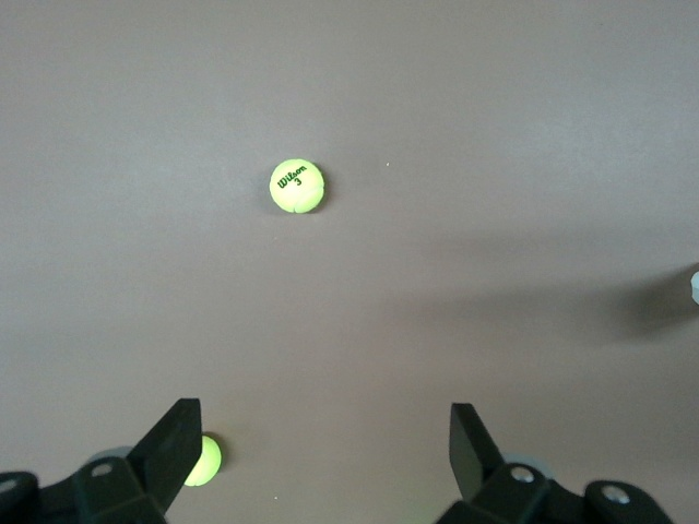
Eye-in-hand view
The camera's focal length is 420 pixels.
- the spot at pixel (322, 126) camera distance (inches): 22.2
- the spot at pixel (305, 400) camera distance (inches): 24.5
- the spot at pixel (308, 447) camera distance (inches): 25.0
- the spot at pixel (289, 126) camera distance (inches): 22.2
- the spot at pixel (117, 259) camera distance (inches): 23.5
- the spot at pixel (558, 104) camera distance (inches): 21.8
